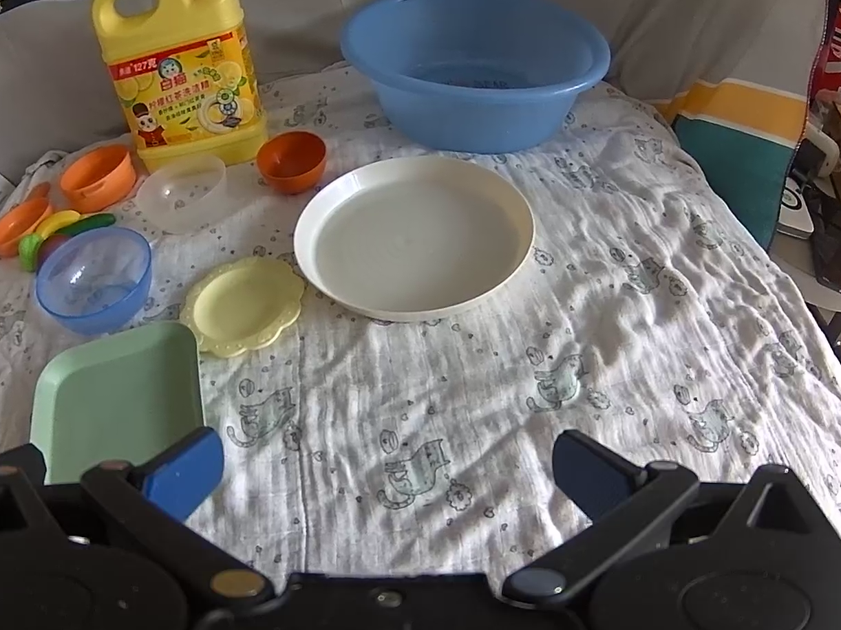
Measured across, the yellow scalloped saucer at <238, 310> comes to 3.6 inches.
The real width of the orange bowl at <288, 161> is roughly 2.6 inches.
From the lens, the blue bowl at <468, 68> is about 23.0 inches away.
The picture puts the white round plate at <407, 239> at a depth of 16.2 inches.
When the orange bowl at <288, 161> and the yellow scalloped saucer at <238, 310> are compared by distance to the camera, the closer is the yellow scalloped saucer.
